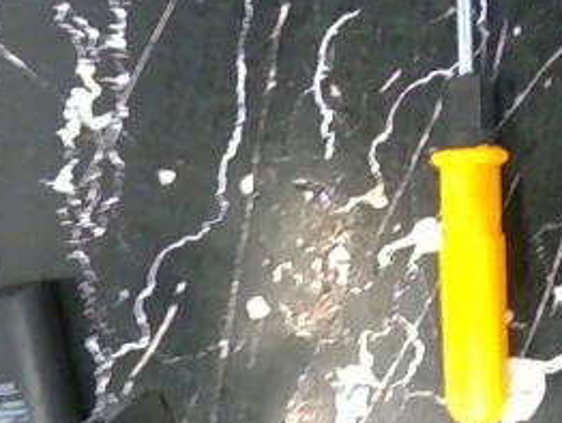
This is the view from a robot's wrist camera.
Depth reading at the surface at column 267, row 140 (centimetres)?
24.9 cm
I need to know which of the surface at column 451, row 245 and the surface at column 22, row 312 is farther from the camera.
the surface at column 22, row 312
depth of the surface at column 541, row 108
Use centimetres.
21.7 cm
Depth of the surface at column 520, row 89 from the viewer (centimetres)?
22.0 cm
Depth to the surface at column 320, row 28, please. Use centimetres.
24.1 cm
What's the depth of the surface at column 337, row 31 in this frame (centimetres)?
24.0 cm
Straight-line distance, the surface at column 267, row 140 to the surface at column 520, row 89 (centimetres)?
7.3 cm
